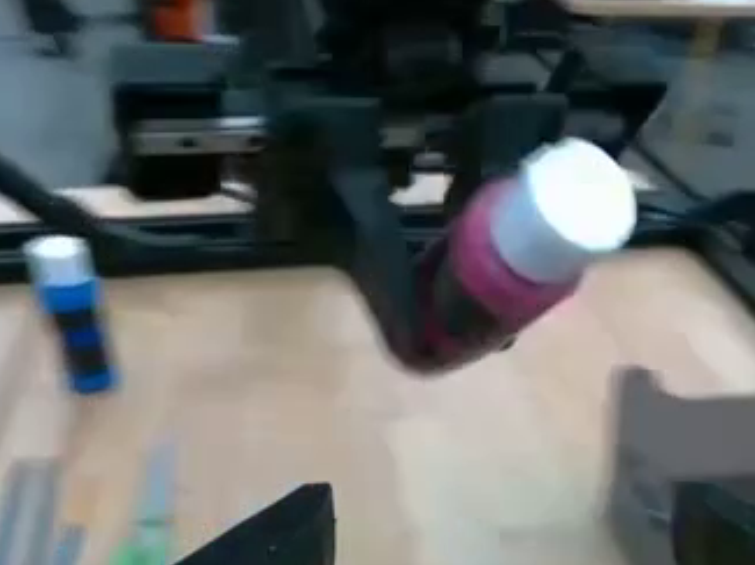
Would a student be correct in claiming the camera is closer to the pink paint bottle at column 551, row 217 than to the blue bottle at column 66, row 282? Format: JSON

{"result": "yes"}

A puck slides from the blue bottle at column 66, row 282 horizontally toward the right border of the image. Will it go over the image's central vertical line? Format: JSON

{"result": "yes"}

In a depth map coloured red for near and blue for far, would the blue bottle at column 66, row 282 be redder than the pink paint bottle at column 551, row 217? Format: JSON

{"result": "no"}

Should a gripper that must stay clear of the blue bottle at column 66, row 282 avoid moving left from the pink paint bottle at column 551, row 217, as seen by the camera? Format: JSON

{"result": "yes"}

